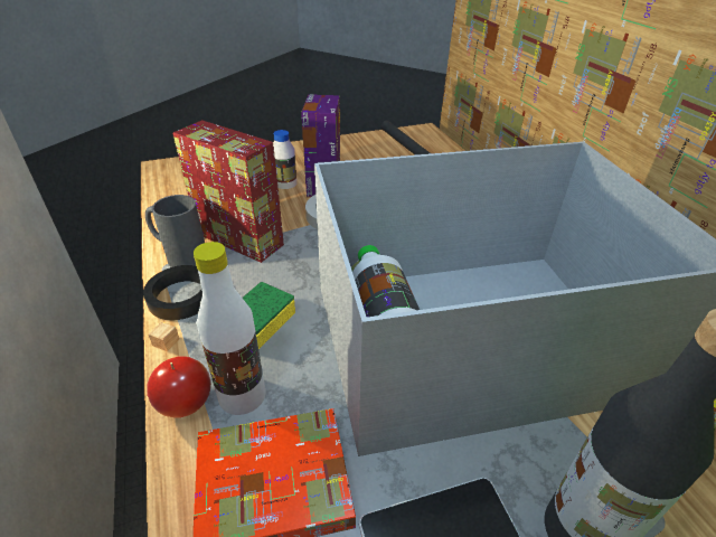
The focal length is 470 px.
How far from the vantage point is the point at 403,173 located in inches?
26.22

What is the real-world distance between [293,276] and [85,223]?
166.4 cm

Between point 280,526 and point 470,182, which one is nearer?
point 280,526

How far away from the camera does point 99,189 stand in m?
2.27

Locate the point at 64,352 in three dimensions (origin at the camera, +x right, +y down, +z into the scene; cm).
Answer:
(-63.3, 18.2, 102.1)

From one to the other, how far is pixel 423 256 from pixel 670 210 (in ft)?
1.12

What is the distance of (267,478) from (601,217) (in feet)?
1.83

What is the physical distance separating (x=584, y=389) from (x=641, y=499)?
0.20 m

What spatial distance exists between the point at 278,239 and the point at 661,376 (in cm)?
62.3

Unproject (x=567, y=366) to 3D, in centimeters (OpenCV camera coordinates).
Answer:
(22.9, 10.7, 51.7)

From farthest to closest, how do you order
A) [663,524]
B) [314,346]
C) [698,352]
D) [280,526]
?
[314,346] > [663,524] > [280,526] > [698,352]

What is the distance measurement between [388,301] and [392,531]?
0.23 meters

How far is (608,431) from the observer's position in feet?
1.22

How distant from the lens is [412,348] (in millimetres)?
442

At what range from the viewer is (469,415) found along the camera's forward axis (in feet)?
1.77

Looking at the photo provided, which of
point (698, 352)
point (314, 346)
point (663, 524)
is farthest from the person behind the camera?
point (314, 346)

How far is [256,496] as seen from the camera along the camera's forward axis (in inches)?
18.94

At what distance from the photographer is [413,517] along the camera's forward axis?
486 millimetres

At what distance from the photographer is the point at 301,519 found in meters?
0.46

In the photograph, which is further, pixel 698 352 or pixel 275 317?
pixel 275 317

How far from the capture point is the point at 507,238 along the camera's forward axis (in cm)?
78.5

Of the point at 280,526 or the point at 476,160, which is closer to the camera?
the point at 280,526

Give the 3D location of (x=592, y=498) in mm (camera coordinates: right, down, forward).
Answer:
(199, 195, 402)
